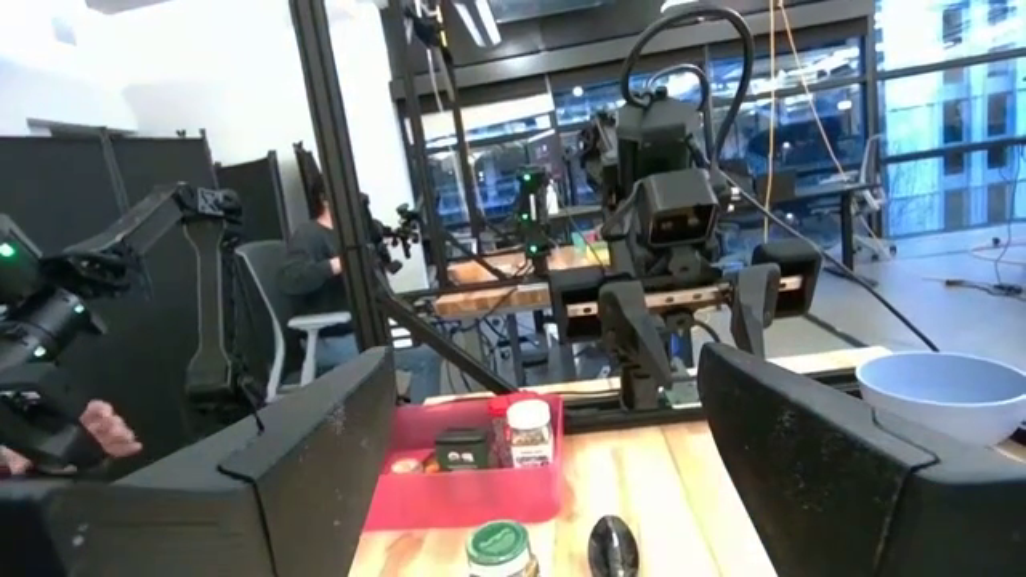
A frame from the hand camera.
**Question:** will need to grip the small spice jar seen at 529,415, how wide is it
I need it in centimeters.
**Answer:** Probably around 4.4cm.

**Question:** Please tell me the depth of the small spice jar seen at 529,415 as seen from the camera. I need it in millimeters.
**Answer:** Around 558mm.

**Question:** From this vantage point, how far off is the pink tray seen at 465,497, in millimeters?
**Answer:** Approximately 540mm.

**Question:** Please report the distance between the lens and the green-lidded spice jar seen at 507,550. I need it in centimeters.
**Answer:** About 34.6cm.

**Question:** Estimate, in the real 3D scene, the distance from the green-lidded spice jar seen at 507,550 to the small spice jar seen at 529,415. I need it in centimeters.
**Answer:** About 21.6cm.

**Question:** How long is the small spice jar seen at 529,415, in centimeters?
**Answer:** Looks like 6.8cm.

